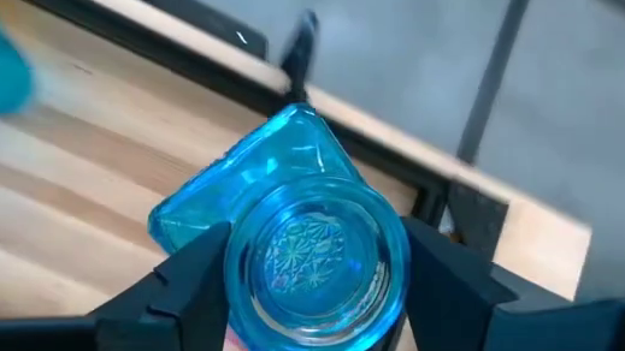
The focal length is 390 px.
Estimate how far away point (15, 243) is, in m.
0.297
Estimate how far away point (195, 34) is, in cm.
34.0
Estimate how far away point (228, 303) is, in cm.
8.8
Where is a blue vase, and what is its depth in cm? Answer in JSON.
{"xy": [317, 260], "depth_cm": 9.4}
